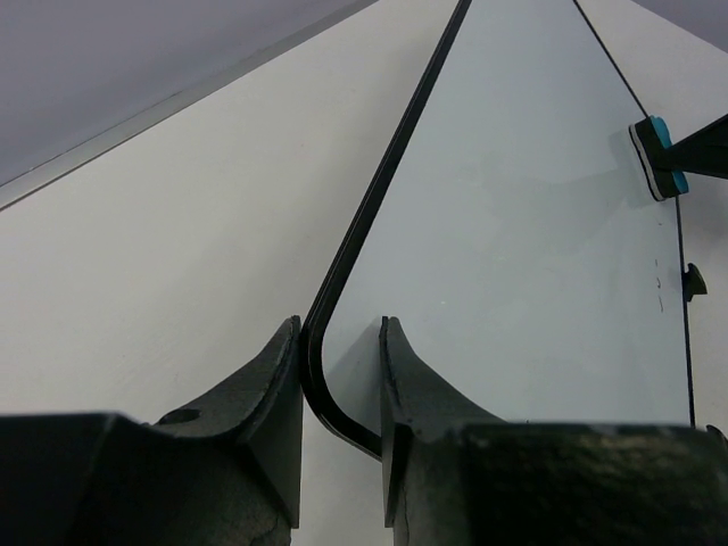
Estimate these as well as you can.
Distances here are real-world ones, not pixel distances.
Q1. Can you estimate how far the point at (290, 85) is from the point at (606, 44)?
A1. around 41.5 cm

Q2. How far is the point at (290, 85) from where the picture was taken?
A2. around 47.2 cm

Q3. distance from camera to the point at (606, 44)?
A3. around 57.0 cm

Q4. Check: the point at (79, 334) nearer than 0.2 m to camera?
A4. no

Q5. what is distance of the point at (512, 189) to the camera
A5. around 23.0 cm

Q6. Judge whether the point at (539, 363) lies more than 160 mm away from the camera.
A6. yes

